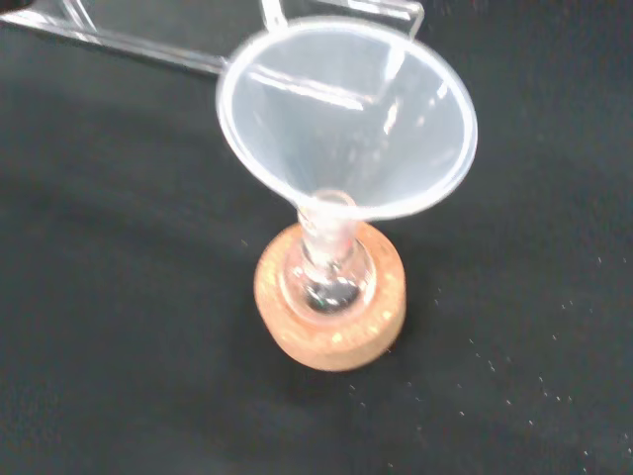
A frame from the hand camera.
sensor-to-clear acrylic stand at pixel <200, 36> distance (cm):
45.0
